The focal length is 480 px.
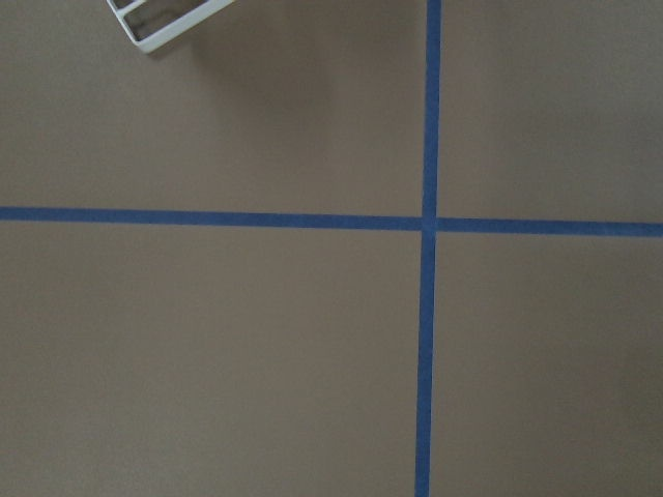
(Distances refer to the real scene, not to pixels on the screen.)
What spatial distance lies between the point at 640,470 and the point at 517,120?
0.840 feet

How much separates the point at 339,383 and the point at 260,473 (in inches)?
3.35

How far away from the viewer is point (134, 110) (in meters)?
0.346

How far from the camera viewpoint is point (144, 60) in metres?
0.346

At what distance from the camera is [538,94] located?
0.333 metres

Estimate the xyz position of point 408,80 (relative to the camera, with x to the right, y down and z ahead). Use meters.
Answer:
(0.054, -0.120, 0.337)

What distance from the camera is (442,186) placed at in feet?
1.102

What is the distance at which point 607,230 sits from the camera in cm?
33.1

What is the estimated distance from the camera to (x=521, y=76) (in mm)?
334

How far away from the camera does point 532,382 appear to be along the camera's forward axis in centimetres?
33.3

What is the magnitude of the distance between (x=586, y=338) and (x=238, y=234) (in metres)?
0.252

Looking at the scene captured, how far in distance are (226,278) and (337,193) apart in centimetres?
9.9

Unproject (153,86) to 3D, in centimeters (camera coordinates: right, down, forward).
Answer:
(-12.8, -11.8, 34.6)

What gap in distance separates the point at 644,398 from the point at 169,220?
0.354m

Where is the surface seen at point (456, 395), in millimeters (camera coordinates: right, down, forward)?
(86, 100, 335)

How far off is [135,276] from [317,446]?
0.581 ft

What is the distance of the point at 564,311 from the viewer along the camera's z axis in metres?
0.332

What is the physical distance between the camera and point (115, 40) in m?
0.347
